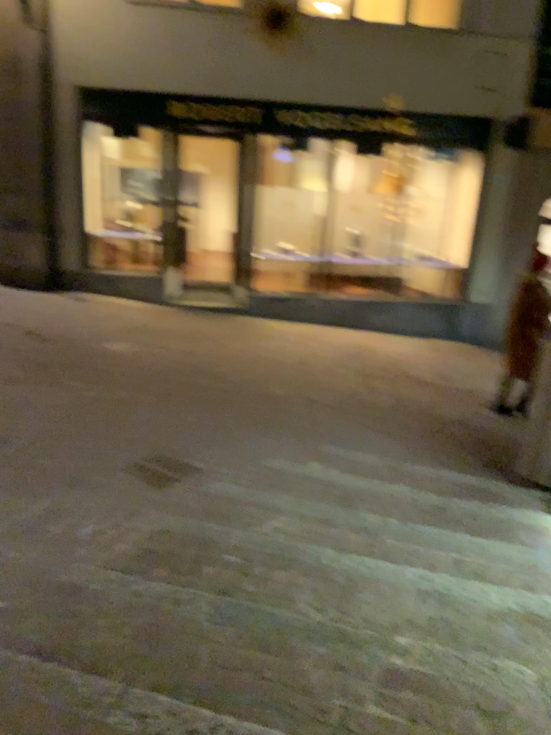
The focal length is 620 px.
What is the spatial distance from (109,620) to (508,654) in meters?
1.45

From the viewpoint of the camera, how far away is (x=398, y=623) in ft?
7.82

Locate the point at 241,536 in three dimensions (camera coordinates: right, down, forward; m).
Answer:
(-0.17, 0.88, 3.06)

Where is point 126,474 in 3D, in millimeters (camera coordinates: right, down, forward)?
(-892, 688, 3715)

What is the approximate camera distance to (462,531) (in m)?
3.49

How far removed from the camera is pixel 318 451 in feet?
15.4

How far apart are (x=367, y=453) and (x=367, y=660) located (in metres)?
2.73

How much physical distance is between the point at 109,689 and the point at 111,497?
1576 mm

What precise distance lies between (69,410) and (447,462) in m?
2.95

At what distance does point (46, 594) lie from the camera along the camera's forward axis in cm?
237

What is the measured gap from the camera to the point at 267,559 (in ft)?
9.28

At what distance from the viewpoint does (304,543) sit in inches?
120

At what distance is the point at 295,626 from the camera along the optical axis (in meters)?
2.30

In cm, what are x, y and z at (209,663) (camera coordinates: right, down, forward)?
(-22, 101, 205)

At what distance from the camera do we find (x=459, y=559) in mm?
3062

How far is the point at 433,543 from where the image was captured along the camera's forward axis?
3248 mm

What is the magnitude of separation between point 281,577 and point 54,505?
4.18ft
